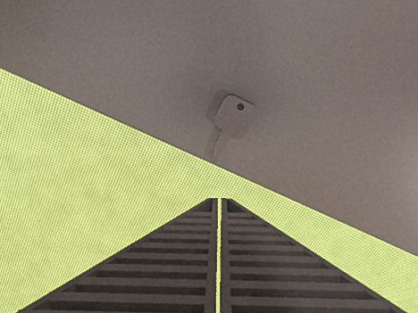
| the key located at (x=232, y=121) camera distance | 16.8 centimeters. |
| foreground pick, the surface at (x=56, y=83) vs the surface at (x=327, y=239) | The surface at (x=56, y=83). |
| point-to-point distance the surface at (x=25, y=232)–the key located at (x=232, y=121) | 119.3 centimeters. |
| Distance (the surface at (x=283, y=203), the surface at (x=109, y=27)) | 92.2 centimeters. |
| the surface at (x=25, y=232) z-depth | 111.7 centimeters. |
